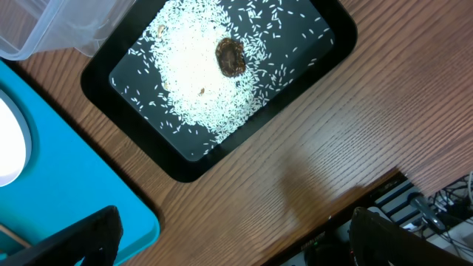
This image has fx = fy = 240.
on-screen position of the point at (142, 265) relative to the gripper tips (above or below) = Below.
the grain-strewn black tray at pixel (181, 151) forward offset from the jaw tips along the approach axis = 228 mm.
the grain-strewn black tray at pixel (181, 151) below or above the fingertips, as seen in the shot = Above.
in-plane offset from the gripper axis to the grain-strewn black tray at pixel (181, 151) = Left by 77 mm, down by 97 mm.
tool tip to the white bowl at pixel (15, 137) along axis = 244 mm.
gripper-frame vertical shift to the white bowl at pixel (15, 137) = Down by 82 mm.
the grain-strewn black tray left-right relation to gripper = Left.
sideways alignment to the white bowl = Left by 327 mm.
